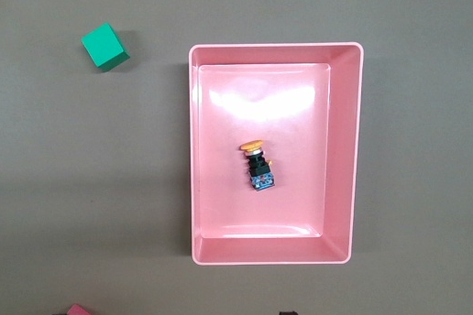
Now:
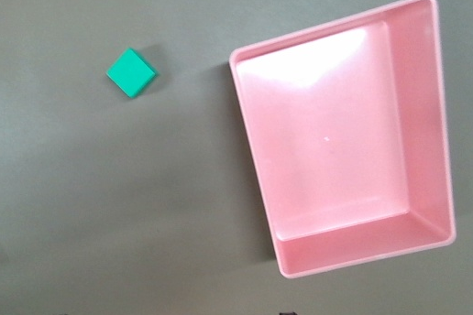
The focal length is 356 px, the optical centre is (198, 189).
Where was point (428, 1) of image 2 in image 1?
[358, 49]
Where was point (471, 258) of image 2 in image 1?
[367, 294]
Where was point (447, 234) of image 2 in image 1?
[345, 256]
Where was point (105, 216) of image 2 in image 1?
[45, 175]
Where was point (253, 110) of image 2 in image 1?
[204, 110]
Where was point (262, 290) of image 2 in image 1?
[175, 283]
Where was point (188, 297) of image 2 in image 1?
[104, 274]
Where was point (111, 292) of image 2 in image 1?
[30, 252]
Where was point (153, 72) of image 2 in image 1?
[123, 50]
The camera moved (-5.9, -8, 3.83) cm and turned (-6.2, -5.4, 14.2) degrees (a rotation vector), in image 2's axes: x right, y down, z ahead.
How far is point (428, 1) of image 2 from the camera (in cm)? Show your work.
Match in image 1: (358, 49)
Lens distortion: small
Without the rotation = (358, 49) rotated by (6.2, 5.4, -14.2) degrees = (361, -49)
Disparity in x = 361 - 428 = -67 px
Pixels from centre = 361 - 198 = 163 px
Depth = (focal length * move right - pixels from centre * move ahead) / disparity = (356 * (-5.9) - 163 * 3.83) / (-67) = (-2100.4 - 624.29) / (-67) = -2724.69 / (-67) = 40.7 cm
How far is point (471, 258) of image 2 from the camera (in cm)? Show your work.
Match in image 1: (367, 294)
Lens distortion: small
Without the rotation = (367, 294) rotated by (6.2, 5.4, -14.2) degrees = (423, 208)
Disparity in y = 208 - 258 = -50 px
Pixels from centre = 208 - 189 = 19 px
Depth = (focal length * move down - pixels from centre * move ahead) / disparity = (356 * (-8) - 19 * 3.83) / (-50) = (-2848 - 72.77) / (-50) = -2920.77 / (-50) = 58.4 cm
